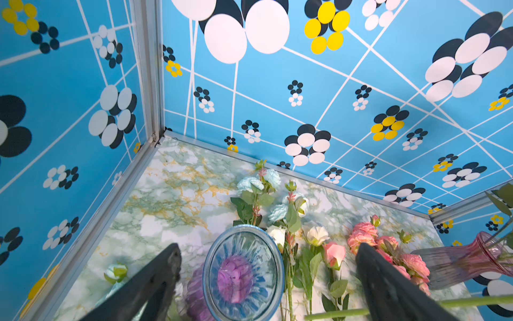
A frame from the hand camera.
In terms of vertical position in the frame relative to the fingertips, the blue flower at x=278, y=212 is further up.
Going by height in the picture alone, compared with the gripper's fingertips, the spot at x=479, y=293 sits lower.
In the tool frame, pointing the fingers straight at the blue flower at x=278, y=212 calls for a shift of 3.7 cm to the right and 26.5 cm down.
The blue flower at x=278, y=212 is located 39.9 cm from the end effector's fingertips.
